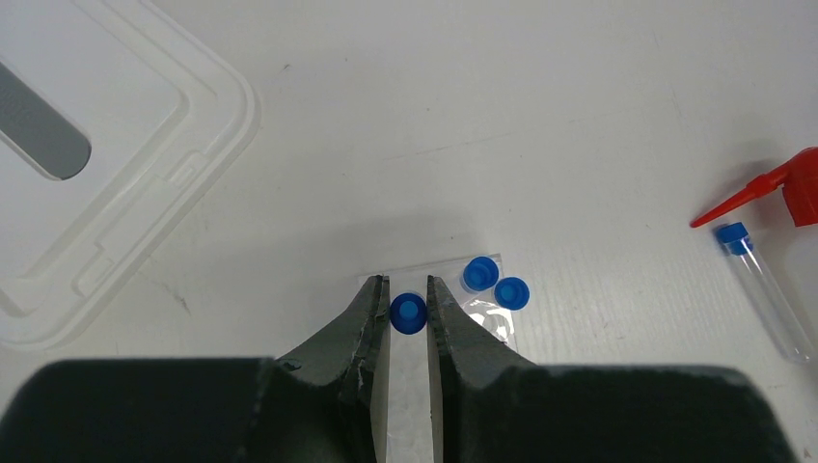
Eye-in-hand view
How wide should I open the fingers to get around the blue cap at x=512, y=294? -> Approx. 1.3 centimeters
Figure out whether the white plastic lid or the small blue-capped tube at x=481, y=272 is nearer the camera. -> The small blue-capped tube
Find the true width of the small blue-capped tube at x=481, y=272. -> Approx. 1.4 centimeters
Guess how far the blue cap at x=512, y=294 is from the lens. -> Approx. 15.9 centimeters
